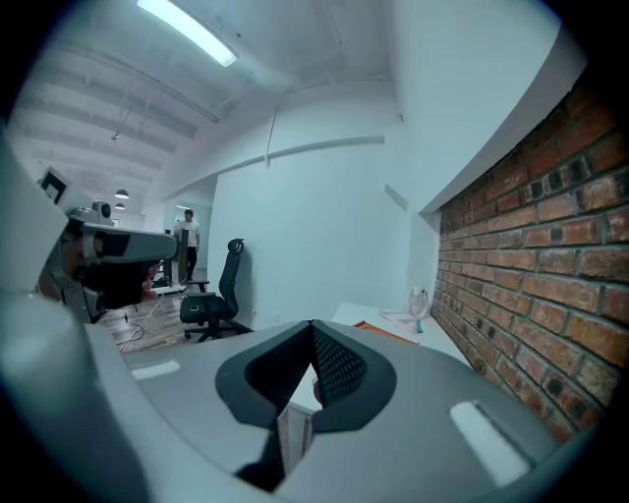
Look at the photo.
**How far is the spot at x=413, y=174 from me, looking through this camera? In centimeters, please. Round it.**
90 centimeters

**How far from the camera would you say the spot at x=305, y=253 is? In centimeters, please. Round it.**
133 centimeters

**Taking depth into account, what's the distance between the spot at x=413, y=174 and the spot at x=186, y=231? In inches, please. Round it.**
146 inches

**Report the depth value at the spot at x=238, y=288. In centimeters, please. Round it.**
166 centimeters

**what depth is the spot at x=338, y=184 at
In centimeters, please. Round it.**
123 centimeters

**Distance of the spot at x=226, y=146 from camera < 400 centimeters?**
Yes

